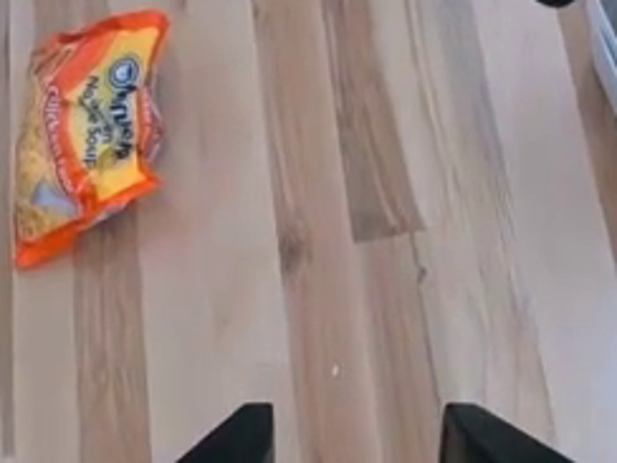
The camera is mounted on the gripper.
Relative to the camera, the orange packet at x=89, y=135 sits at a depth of 49.0 cm.
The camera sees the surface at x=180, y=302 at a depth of 48.1 cm.
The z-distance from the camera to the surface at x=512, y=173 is 45.2 cm.
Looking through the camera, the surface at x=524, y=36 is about 47.4 cm away.
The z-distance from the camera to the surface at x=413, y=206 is 46.1 cm.
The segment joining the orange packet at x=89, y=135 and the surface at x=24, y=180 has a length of 5.7 cm.
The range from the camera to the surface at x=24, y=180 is 51.0 cm.
